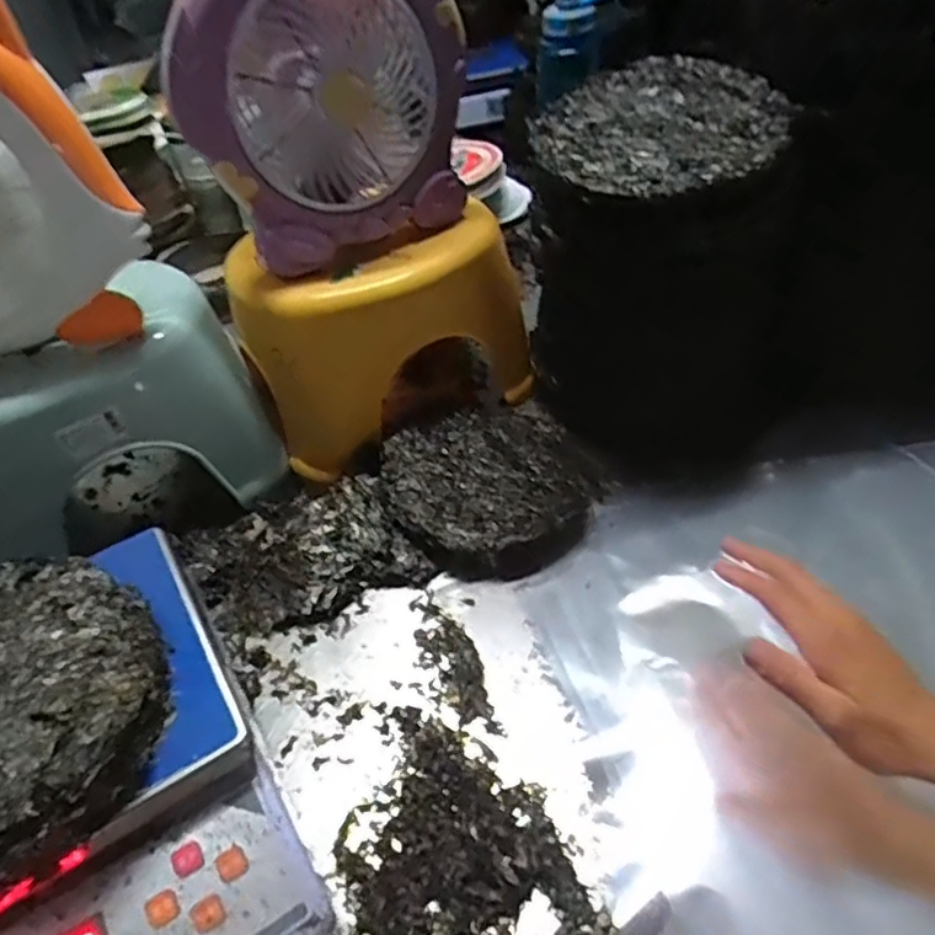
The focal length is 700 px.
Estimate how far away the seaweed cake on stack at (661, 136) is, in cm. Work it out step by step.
Endpoints: (536, 162), (785, 95)
Physical size: about 21.8 cm
Size in pixels = sqrt((785 - 536)^2 + (162 - 95)^2) = 258 px
Depth = focal length * physical size / size in pixels = 700 * 21.8 / 258 = 59.1 cm
